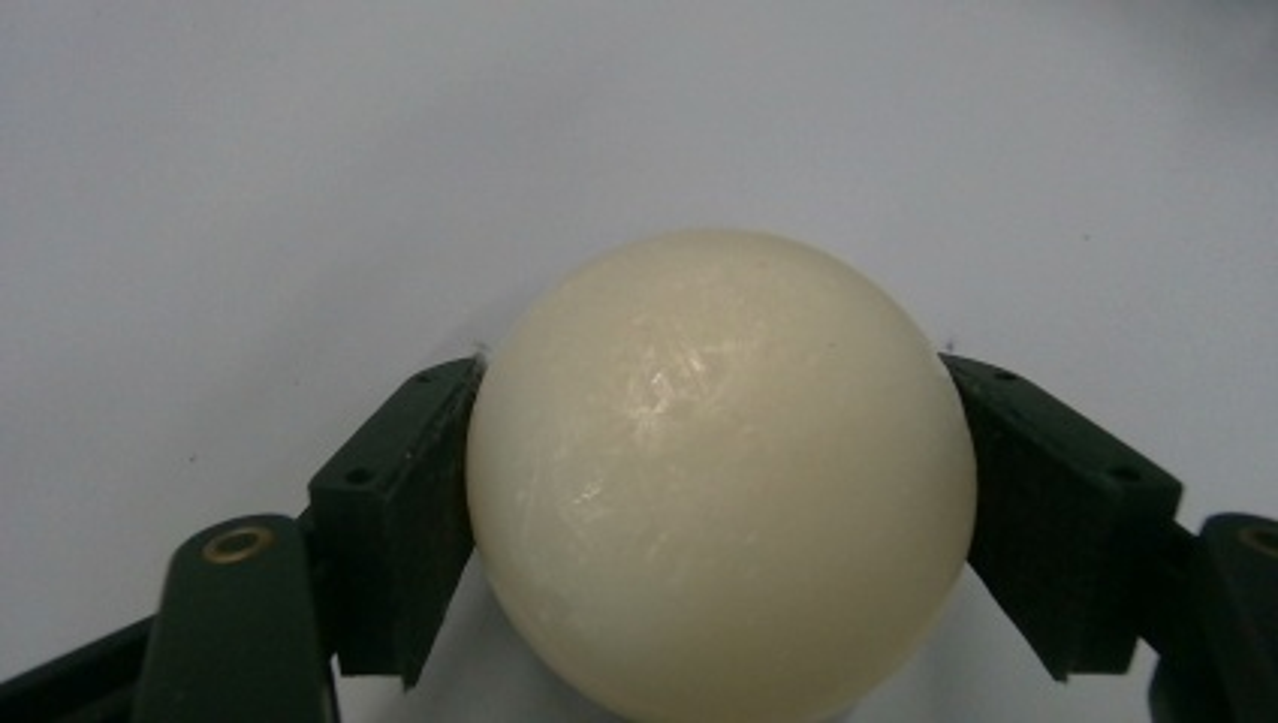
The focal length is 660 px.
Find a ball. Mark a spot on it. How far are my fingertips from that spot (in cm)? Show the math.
Where the fingertips would meet: at (695, 405), depth ~ 11.4 cm
Ball: at (721, 465), depth ~ 7.0 cm
Forward = object depth - fingertip depth = 7.0 - 11.4 = -4.4 cm
Right of the fingertips ~ -0.1 cm
Down from the fingertips ~ 0.4 cm
Distance = sqrt(forward**2 + right**2 + down**2) = sqrt((-4.4)**2 + (-0.1)**2 + 0.4**2) = 4.4 cm
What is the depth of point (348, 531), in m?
0.07
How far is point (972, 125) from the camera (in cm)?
14.5
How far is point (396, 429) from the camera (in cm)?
7.6
